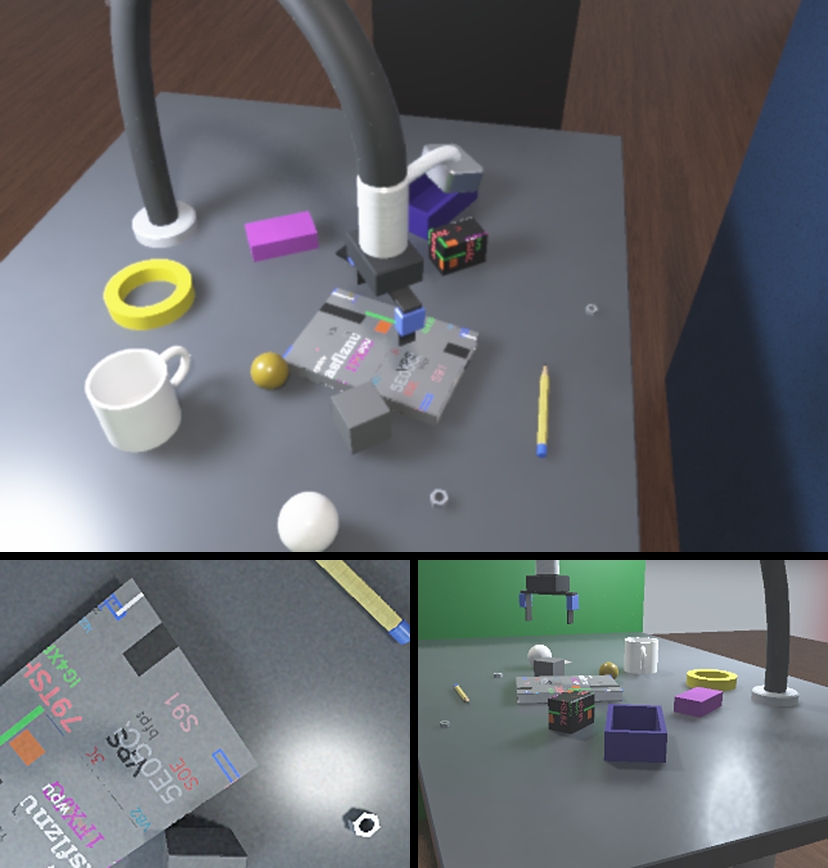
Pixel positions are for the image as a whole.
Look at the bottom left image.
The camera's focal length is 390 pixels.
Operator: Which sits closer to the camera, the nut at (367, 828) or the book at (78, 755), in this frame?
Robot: book
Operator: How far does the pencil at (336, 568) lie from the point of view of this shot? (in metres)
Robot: 0.266
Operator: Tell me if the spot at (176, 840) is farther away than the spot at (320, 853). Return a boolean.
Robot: False
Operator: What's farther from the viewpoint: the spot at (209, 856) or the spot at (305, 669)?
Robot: spot at (305, 669)
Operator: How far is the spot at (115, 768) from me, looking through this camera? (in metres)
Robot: 0.242
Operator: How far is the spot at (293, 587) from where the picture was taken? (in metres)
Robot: 0.272
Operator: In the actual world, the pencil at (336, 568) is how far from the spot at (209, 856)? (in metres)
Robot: 0.184
